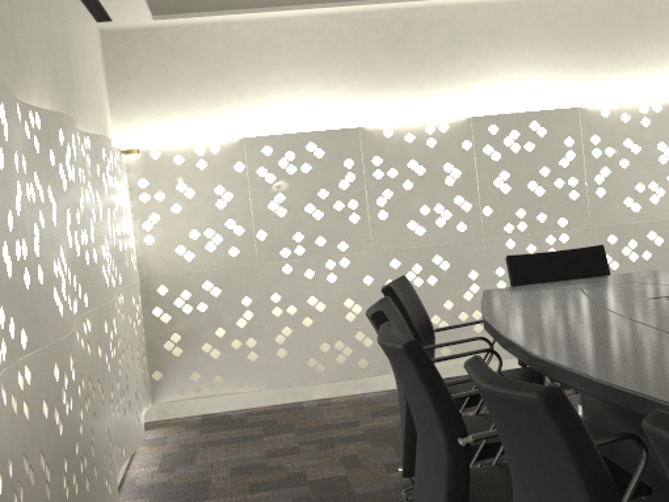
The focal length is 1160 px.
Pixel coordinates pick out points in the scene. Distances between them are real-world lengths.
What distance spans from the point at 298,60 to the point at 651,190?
6.63ft

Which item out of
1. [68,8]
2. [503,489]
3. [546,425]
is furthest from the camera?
[68,8]

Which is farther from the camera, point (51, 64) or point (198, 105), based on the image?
point (198, 105)

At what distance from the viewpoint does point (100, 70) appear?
5839mm

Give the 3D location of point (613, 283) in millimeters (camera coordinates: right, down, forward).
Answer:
(984, 116, 4044)

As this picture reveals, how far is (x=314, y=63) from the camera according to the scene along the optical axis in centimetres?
616

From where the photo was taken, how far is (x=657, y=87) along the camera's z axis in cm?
632

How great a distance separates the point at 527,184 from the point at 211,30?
184 cm

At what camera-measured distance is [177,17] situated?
19.2 ft

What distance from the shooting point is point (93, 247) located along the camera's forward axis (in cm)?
427

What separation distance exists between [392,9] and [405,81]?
1.27 ft

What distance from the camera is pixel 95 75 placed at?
5.57m

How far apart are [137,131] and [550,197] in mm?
2189

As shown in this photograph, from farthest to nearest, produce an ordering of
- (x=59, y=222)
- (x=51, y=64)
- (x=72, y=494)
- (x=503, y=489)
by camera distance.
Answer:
(x=51, y=64) > (x=59, y=222) > (x=72, y=494) > (x=503, y=489)

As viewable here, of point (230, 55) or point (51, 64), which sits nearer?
point (51, 64)

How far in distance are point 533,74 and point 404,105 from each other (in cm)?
73

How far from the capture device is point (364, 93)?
20.3ft

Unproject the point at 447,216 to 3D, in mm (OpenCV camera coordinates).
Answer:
(613, -184, 6252)

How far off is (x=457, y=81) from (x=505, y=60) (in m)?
0.29

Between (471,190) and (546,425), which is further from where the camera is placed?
(471,190)

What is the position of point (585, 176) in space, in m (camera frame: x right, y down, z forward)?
(1.35, -0.40, 6.16)

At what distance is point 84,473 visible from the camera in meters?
3.52

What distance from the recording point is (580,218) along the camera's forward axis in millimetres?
6173
